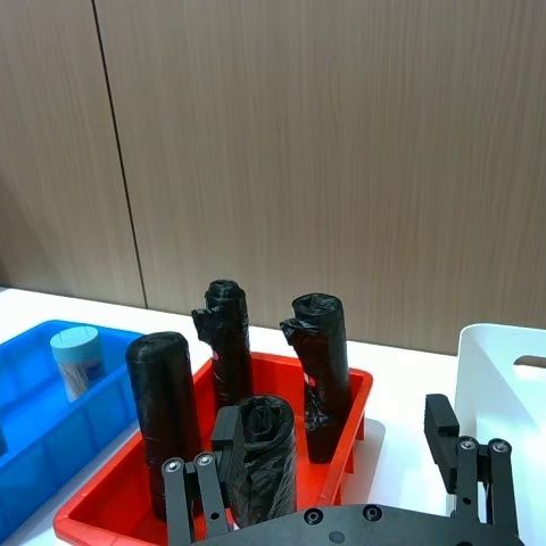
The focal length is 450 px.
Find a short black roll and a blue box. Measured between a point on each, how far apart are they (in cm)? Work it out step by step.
Short black roll: pixel (159, 366), depth ≈ 32.5 cm
Blue box: pixel (54, 435), depth ≈ 39.1 cm
Offset in the image plane ≈ 14.0 cm
Depth offset = 39.1 − 32.5 = 6.6 cm
Distance = √(offset in the image plane² + depth offset²) = √(14.0² + 6.6²) = 15.5 cm
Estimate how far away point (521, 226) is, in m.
0.541
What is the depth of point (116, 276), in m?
0.767
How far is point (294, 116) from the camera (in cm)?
57.6
